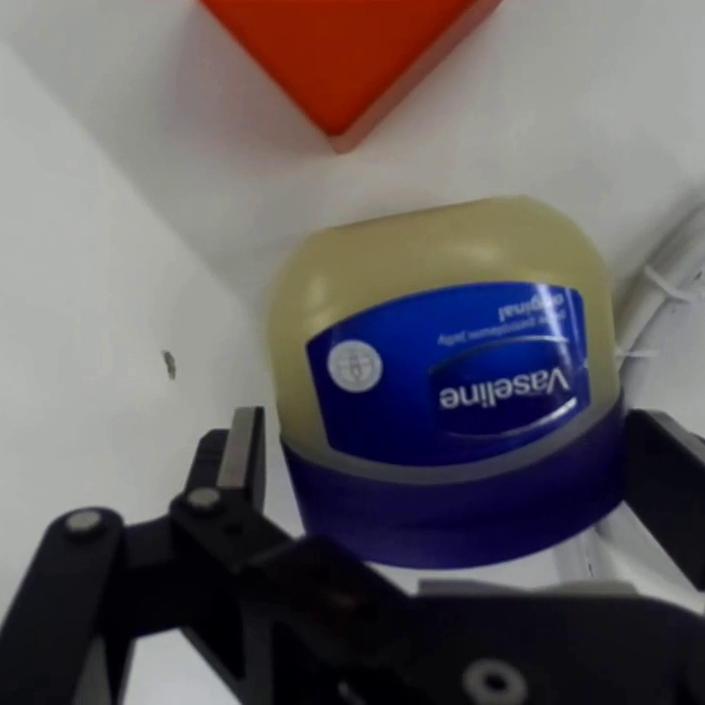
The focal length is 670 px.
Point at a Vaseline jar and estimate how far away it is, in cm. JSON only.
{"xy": [444, 255], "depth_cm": 12.6}
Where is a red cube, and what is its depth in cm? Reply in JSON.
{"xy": [347, 60], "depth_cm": 10.6}
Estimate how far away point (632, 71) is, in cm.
14.9
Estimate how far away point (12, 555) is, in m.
0.191
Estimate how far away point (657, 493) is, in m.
0.138
